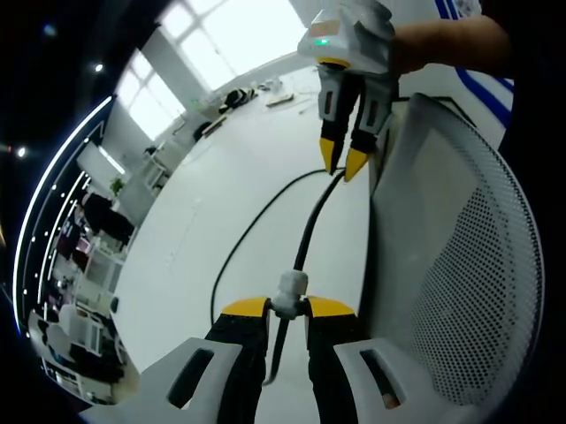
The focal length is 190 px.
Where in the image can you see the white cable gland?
(291, 291)

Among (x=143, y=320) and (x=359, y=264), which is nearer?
(x=359, y=264)

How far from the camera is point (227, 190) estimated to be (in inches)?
23.97

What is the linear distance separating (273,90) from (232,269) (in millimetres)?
1300

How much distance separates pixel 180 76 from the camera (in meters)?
1.972

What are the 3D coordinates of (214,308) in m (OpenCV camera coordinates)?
(-0.162, 0.217, 0.363)

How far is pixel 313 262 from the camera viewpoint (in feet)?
1.091

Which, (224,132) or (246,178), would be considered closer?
(246,178)

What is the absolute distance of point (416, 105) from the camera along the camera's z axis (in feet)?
0.509

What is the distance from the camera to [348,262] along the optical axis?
0.991ft

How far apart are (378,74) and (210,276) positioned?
49.6 cm

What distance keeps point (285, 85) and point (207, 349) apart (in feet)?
4.997

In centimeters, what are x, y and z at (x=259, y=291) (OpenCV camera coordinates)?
(-5.2, 15.5, 34.3)

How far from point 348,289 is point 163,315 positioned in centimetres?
53.1

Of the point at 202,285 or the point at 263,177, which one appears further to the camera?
the point at 263,177

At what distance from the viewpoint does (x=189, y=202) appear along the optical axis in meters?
0.699

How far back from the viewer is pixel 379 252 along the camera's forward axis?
0.941 feet

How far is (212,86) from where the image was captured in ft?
7.076
